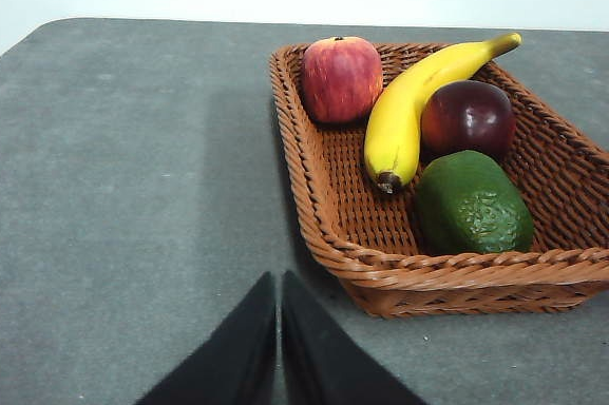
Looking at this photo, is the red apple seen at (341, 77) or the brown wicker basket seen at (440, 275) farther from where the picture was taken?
The red apple.

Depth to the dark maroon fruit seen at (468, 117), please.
~0.327 m.

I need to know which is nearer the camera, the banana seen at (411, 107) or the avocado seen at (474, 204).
The avocado.

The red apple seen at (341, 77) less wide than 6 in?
Yep.

